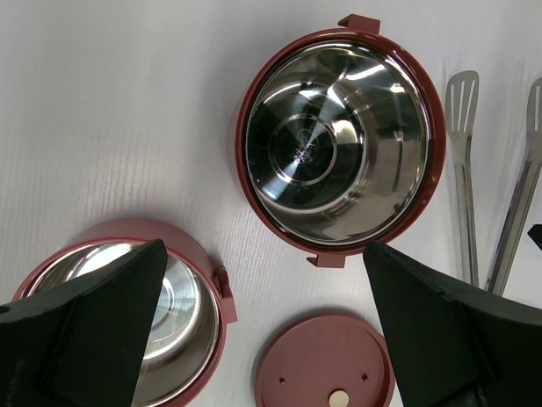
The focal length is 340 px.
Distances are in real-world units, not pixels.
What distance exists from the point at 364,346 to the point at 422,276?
0.279 meters

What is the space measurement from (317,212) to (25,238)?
9.45 inches

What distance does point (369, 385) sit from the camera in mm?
353

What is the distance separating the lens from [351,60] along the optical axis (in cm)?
23.0

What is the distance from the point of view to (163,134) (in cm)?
28.2

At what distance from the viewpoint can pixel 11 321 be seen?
0.206ft

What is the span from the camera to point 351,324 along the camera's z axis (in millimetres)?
339

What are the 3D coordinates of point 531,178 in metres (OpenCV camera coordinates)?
(0.286, -0.028, 0.371)

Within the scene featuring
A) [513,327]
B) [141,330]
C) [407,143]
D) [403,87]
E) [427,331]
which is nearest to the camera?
[513,327]

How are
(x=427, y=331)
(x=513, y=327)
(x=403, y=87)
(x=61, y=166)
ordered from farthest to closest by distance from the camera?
1. (x=61, y=166)
2. (x=403, y=87)
3. (x=427, y=331)
4. (x=513, y=327)

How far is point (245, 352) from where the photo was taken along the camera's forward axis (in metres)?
0.326

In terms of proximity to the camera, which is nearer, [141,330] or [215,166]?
[141,330]

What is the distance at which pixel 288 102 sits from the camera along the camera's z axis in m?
0.288

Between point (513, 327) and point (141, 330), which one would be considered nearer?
point (513, 327)

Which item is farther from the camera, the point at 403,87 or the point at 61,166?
the point at 61,166

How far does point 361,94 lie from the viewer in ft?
0.843

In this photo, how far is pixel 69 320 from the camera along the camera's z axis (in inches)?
3.05

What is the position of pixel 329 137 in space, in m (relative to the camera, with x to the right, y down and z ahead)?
(0.051, -0.057, 0.298)

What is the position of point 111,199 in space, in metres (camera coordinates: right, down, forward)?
(-0.131, -0.004, 0.280)

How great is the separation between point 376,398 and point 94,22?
43.3cm

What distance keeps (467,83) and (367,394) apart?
33.3 centimetres

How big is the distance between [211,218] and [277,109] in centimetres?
10.9

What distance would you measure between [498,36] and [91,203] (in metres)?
0.411
